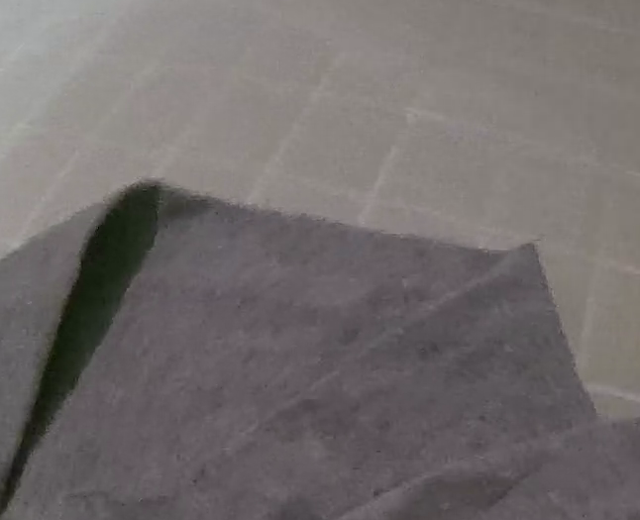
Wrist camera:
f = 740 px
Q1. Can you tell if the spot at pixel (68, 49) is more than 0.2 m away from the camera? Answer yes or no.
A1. yes

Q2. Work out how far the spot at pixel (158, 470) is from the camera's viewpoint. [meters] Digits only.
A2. 0.172

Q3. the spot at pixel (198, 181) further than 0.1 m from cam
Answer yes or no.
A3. yes

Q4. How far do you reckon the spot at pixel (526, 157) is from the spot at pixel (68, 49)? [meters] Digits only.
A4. 0.195

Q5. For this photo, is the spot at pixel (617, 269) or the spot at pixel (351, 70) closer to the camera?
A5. spot at pixel (617, 269)

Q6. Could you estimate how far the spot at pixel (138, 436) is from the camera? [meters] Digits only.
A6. 0.179

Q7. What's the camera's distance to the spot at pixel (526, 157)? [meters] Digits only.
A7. 0.236

